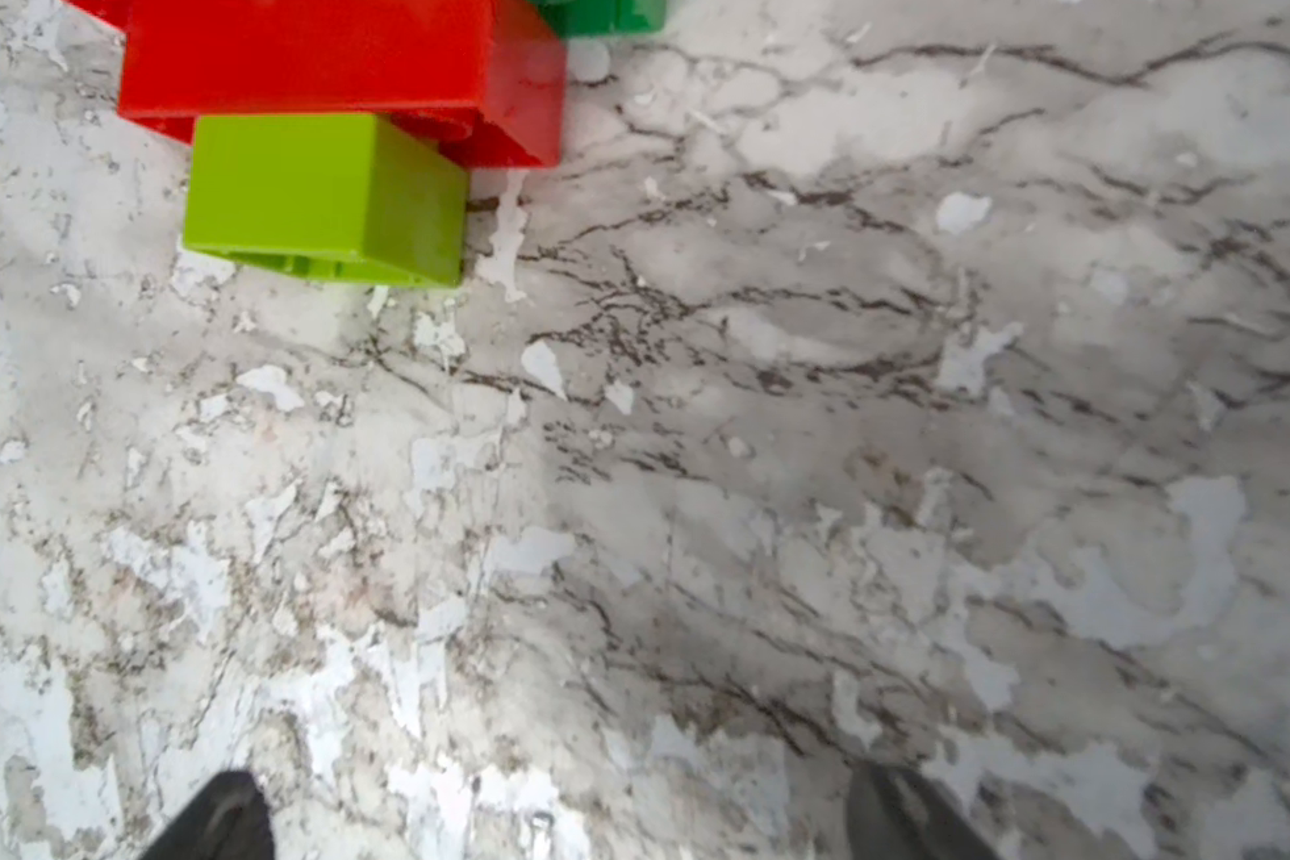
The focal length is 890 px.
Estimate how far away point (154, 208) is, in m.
0.175
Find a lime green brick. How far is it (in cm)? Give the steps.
Location: (317, 195)
Opposite edges: (189, 183), (464, 208)
Apparent size = √((464 - 189)² + (208 - 183)²) = 276 px
Physical size ≈ 4.2 cm
Distance from the camera = focal length × physical size / apparent size = 890 × 4.2 / 276 = 13.5 cm
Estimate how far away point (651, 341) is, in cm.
13.8
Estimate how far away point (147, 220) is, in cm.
17.6
